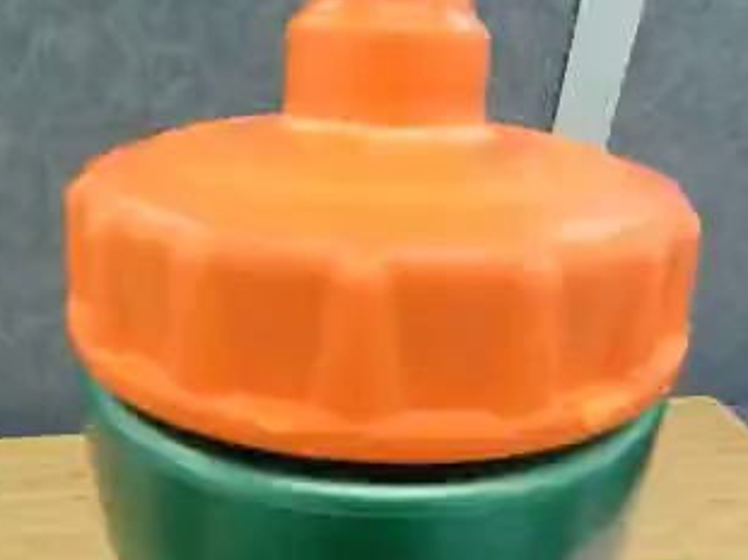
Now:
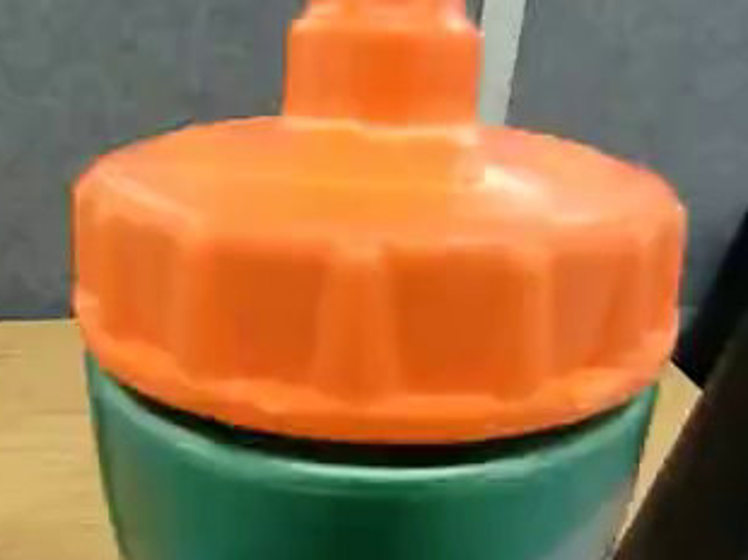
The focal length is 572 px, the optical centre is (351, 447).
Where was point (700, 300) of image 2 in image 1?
out of view
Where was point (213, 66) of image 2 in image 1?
[156, 81]
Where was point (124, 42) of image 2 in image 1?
[10, 44]
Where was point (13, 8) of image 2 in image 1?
out of view
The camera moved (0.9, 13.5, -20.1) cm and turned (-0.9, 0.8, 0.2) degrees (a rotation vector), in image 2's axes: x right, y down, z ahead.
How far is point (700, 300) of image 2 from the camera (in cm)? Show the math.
Same point in image 1: out of view, so can't triangulate
Estimated depth ≈ 78.3 cm
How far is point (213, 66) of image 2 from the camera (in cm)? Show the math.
Same point in image 1: (156, 81)
Lens distortion: small
Corrected for the turn = (156, 81) rotated by (0.9, -0.8, -0.2) degrees = (144, 67)
Parallax in x = 144 - 213 = -69 px
Pixels from centre = 144 - 351 = -207 px
Depth = (focal length × move right - pixels from centre × move ahead) / parallax = (572 × 0.9 - (-207) × (-20.1)) / (-69) = (514.8 - 4160.7) / (-69) = -3645.9 / (-69) = 52.8 cm
